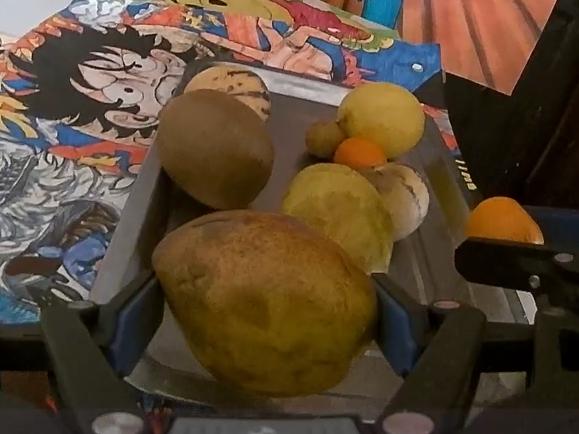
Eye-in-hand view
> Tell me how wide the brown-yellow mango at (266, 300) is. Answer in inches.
1.9 inches
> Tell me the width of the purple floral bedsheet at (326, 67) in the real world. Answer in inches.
Not in the image
